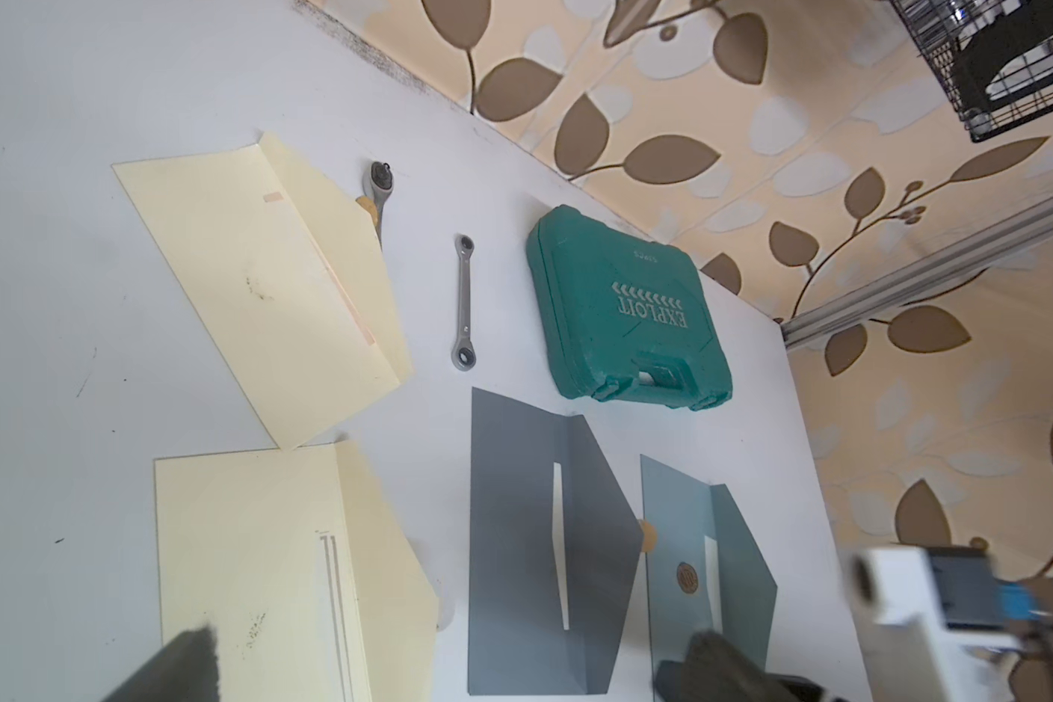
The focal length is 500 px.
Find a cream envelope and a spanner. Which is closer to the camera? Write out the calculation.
Cream envelope: pixel (267, 240), depth ≈ 38.8 cm
Spanner: pixel (465, 355), depth ≈ 45.1 cm
Depths: 38.8 < 45.1
Answer: cream envelope
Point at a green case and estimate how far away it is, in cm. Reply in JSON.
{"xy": [630, 336], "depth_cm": 50.6}
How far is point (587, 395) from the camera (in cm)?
51.7
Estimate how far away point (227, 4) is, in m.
0.458
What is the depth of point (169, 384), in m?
0.315
